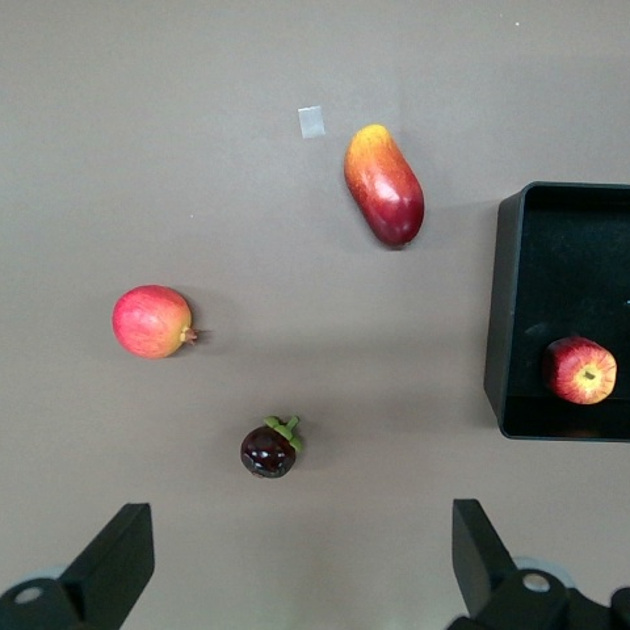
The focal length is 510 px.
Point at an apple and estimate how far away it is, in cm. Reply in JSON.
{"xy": [579, 370], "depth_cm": 51.1}
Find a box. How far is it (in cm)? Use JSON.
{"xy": [588, 256], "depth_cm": 55.2}
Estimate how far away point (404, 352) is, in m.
0.58
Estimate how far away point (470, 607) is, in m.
0.12
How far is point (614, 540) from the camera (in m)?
0.62
